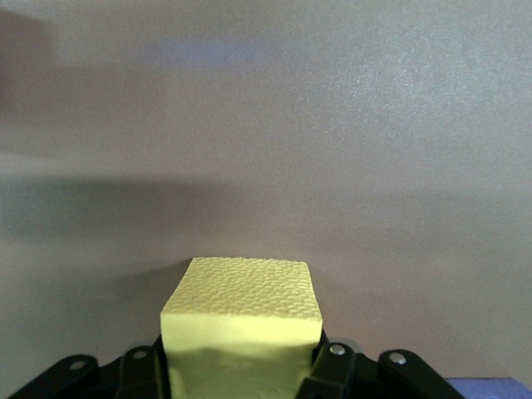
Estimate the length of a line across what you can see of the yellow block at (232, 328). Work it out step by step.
Actual size ~ 5.6 cm
Opposite edges: (161, 328), (321, 328)
Apparent size = 321 - 161 = 160 px
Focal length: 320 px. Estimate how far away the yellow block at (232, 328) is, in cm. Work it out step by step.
Depth = focal length * actual size / apparent size = 320 * 5.6 / 160 = 11.2 cm
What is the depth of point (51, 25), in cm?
15.0
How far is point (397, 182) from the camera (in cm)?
16.4
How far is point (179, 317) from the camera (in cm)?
11.1
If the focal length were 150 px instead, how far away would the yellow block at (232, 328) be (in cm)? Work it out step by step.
Depth = focal length * actual size / apparent size = 150 * 5.6 / 160 = 5.2 cm
